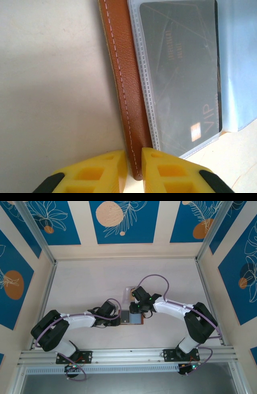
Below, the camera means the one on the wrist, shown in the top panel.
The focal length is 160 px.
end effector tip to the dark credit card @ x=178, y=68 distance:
57 mm
